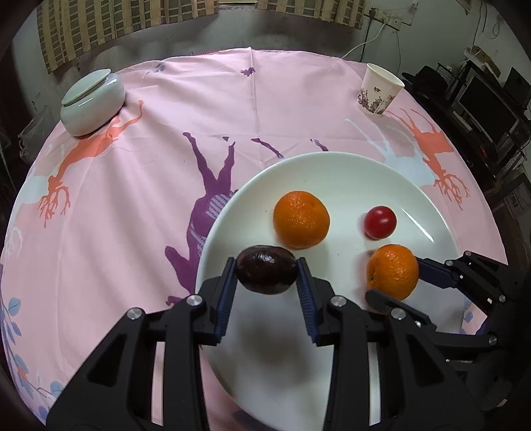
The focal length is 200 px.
> To approach the paper cup from the side away from the dark wrinkled fruit seen at (266,270), do I come in from the right or left, in the camera view?
Right.
> Turned a quarter turn clockwise, would the dark wrinkled fruit seen at (266,270) sit above the cherry-red fruit seen at (380,220) in the picture?
Yes.
> Does reaching the paper cup with the camera take a longer move than reaching the small orange seen at (301,219)?
Yes.
> After spinning the image half a turn, is the paper cup on the left-hand side?
Yes.
> Comparing closeness to the camera, which of these claims is accurate: the cherry-red fruit seen at (380,220) is nearer or the dark wrinkled fruit seen at (266,270) is nearer?
The dark wrinkled fruit is nearer.
> Would the paper cup fit inside a box that only just holds the dark wrinkled fruit seen at (266,270)?
No.
